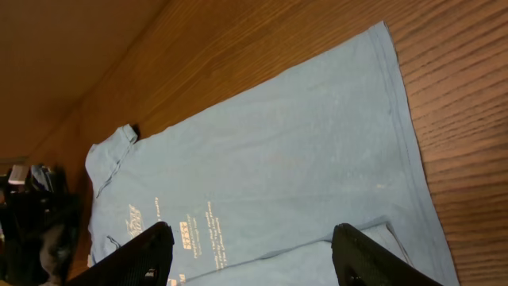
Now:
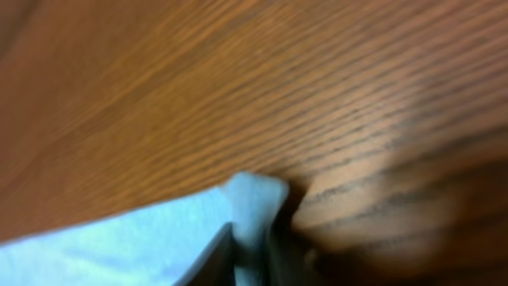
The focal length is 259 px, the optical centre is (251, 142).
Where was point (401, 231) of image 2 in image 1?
[410, 43]
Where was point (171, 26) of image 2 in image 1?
out of view
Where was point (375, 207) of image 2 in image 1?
[401, 37]
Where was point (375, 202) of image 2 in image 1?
[402, 36]
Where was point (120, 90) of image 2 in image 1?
[268, 18]
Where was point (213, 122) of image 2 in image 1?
[328, 22]
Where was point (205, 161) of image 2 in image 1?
[325, 39]
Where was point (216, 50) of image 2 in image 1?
out of view
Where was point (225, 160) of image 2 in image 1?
[335, 36]
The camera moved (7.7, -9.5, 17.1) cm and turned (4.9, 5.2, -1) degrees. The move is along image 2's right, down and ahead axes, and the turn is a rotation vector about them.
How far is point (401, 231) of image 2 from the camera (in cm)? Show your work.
Same point in image 1: (410, 43)
Lens distortion: small
With the camera's turn undone = (410, 43) rotated by (-4.9, -5.2, 1) degrees = (377, 74)
Shift in y = 74 − 231 = -157 px
Pixels from centre = 74 − 142 = -68 px
Depth = (focal length × move down − pixels from centre × move ahead) / shift = (259 × (-9.5) − (-68) × 17.1) / (-157) = (-2460.5 − (-1162.8)) / (-157) = -1297.7 / (-157) = 8.3 cm
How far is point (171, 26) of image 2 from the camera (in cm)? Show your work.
Same point in image 1: out of view, so can't triangulate
Depth ≈ 14.7 cm
